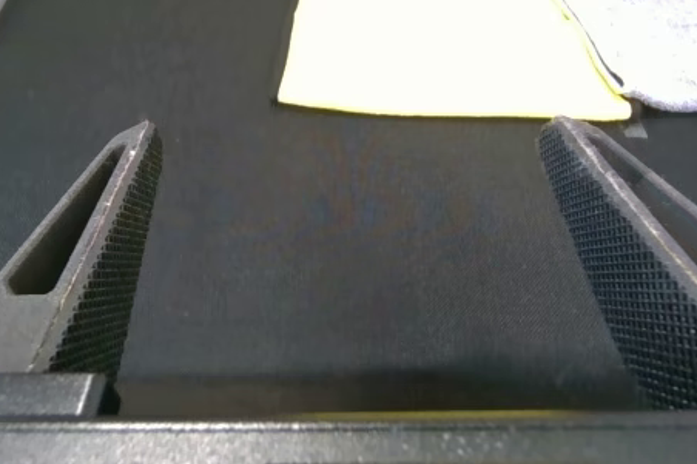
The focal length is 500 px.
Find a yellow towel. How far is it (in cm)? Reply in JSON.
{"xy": [434, 36], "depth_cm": 47.6}
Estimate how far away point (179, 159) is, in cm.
39.7
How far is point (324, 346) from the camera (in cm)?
30.4
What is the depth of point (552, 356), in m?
0.30
